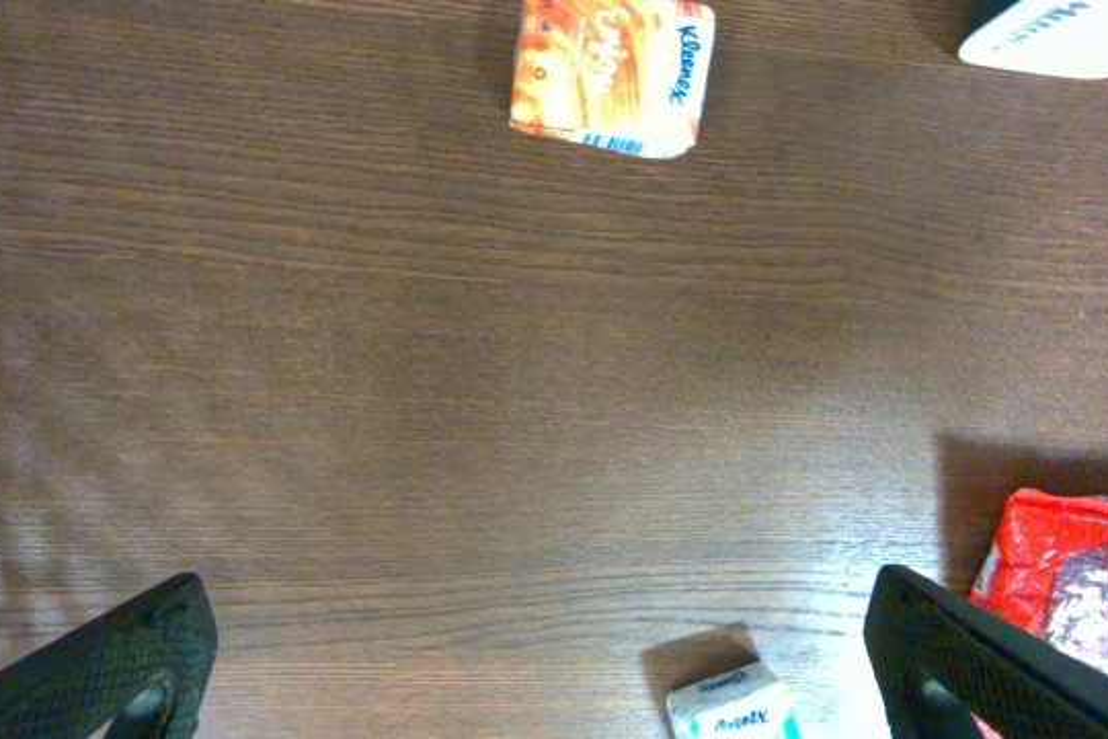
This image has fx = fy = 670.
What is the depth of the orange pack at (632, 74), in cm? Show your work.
Actual span: about 7.3 cm
Endpoints: (518, 59), (705, 85)
Span in the image = sqrt((705 - 518)^2 + (85 - 59)^2) = 189 px
Depth = focal length * actual span / span in the image = 670 * 7.3 / 189 = 25.9 cm
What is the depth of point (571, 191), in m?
0.29
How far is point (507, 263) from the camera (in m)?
0.29
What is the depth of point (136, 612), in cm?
7.9
